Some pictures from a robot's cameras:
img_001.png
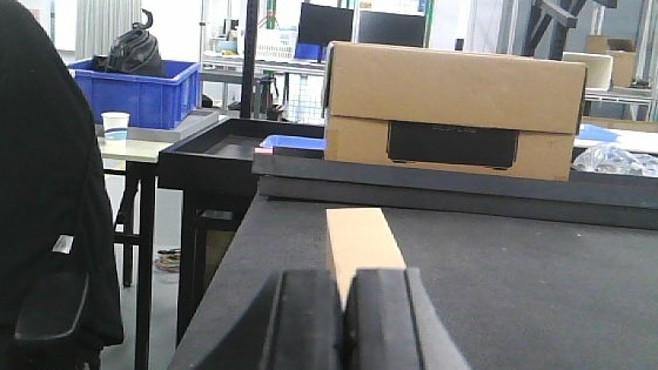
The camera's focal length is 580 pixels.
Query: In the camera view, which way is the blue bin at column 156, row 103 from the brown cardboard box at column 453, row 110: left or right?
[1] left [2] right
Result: 1
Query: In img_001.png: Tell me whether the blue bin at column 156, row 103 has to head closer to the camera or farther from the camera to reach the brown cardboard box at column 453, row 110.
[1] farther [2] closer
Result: 2
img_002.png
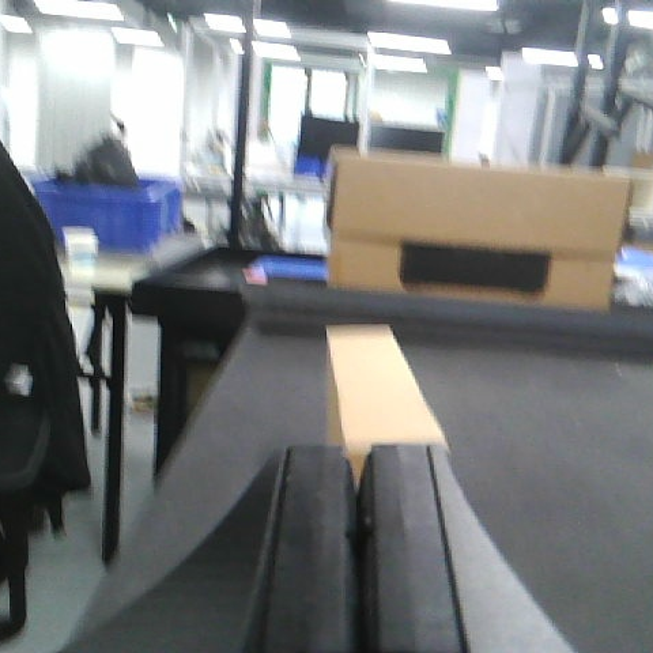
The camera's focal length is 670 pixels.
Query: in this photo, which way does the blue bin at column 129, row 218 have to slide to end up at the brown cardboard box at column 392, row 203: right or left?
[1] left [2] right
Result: 2
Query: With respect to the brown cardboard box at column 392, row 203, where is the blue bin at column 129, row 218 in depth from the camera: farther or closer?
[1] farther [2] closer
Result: 1
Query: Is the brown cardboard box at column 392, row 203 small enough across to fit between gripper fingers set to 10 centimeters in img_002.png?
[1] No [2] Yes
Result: 1
